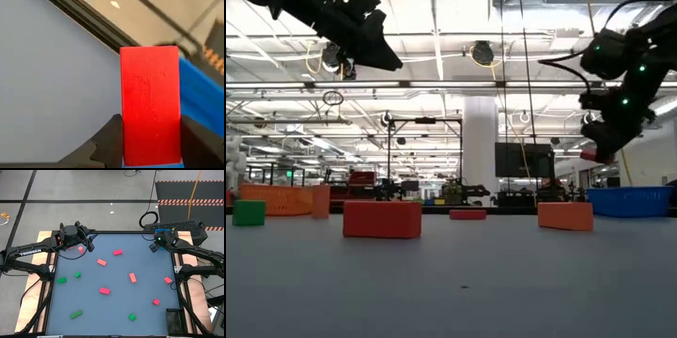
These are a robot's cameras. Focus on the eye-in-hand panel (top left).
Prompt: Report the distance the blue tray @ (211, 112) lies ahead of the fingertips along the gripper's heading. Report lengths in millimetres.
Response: 116 mm

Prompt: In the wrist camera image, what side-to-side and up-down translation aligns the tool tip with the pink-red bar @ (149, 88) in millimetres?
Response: left by 1 mm and up by 22 mm

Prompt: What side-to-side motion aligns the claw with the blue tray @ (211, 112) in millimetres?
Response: right by 88 mm

